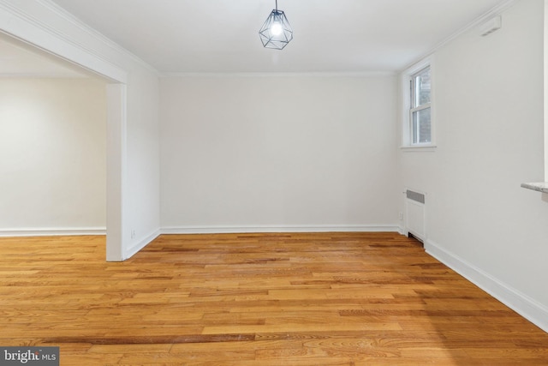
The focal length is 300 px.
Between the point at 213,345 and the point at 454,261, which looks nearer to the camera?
the point at 213,345

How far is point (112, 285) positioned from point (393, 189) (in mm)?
4155

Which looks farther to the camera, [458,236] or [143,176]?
[143,176]

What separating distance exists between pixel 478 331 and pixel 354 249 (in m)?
1.93

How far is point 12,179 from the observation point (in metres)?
4.77

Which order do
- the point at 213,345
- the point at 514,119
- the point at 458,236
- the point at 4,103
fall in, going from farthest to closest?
the point at 4,103 → the point at 458,236 → the point at 514,119 → the point at 213,345

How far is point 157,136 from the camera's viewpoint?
15.8 ft

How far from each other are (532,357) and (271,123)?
400 cm

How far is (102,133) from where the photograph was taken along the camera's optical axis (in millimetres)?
4828

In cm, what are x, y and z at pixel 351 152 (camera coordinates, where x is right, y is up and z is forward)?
(126, 50, 492)

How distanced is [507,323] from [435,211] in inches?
64.4

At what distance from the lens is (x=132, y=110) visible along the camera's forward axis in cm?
390

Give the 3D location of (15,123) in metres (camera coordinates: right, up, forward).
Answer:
(-4.04, 0.94, 4.73)

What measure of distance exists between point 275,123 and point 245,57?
1191mm

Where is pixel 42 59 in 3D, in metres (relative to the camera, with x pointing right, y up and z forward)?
(-3.02, 1.61, 3.94)

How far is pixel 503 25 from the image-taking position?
2588mm

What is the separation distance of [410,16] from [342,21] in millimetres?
626

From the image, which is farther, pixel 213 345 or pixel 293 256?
pixel 293 256

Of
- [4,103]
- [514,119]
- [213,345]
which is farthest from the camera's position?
[4,103]

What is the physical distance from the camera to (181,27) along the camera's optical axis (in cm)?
303

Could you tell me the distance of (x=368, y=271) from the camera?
3.32 meters

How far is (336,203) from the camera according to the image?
4.96 m

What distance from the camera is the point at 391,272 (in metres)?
3.29
